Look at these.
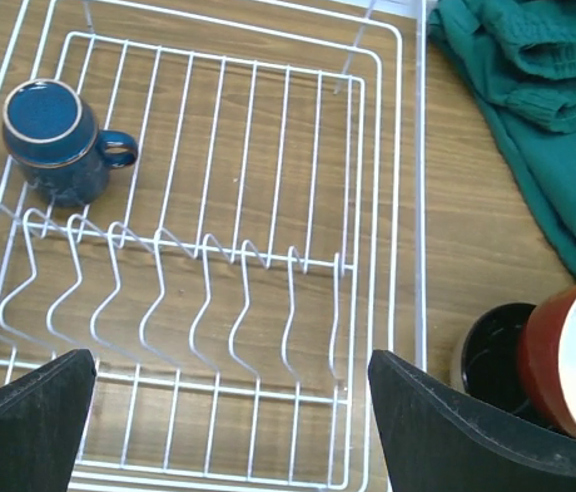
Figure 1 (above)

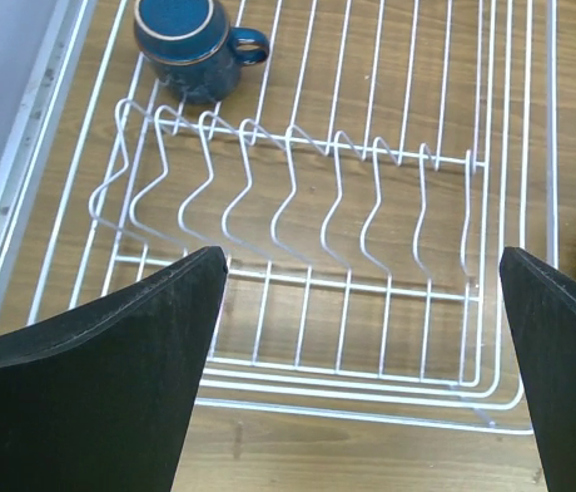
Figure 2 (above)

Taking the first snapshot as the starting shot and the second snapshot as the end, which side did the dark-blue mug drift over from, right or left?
left
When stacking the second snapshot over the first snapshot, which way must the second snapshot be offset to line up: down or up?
down
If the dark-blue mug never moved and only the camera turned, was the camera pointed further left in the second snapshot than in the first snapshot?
yes
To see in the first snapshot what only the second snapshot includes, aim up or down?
down
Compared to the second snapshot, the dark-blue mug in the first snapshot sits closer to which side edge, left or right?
left
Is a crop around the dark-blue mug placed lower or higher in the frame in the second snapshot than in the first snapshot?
higher
